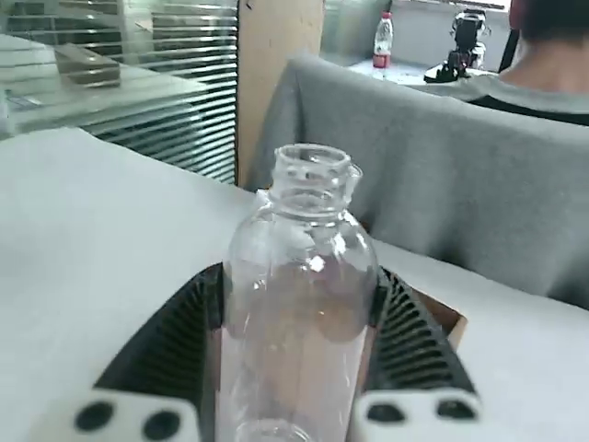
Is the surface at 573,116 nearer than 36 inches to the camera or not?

yes

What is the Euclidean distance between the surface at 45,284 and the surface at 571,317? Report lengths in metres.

0.534

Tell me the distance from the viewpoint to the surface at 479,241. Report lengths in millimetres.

462

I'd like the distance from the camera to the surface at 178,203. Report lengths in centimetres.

56.0

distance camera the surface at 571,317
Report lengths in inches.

17.6

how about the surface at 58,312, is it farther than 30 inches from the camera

no

